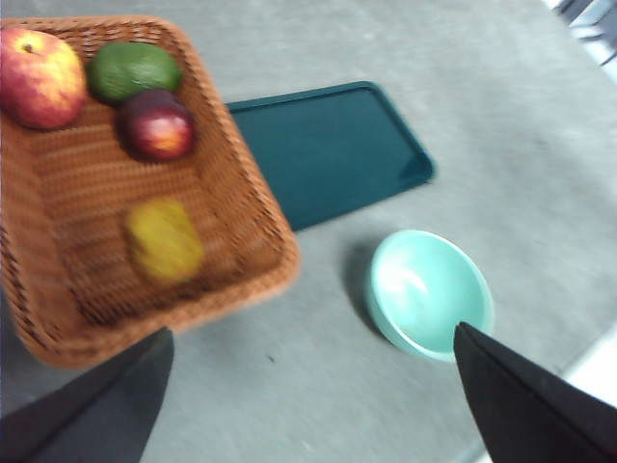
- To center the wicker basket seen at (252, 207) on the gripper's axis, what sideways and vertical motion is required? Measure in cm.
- 5.6 cm left, 4.1 cm down
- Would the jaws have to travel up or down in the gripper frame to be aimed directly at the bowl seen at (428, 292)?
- down
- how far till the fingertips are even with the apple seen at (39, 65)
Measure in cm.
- 25.3 cm
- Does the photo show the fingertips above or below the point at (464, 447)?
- above
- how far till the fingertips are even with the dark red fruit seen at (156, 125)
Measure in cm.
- 26.9 cm
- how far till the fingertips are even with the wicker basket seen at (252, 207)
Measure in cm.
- 25.5 cm
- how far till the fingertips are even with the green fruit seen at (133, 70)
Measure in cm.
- 30.6 cm
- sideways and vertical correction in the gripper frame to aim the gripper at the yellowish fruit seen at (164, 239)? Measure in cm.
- 11.4 cm left, 4.9 cm down
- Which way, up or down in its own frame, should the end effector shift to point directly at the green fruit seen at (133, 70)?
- up
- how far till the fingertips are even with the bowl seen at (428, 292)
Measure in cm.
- 30.4 cm
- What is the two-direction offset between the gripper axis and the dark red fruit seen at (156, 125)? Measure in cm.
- 13.4 cm left, 2.6 cm up
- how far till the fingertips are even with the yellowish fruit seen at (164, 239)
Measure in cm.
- 19.9 cm
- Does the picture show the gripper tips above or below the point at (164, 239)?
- below
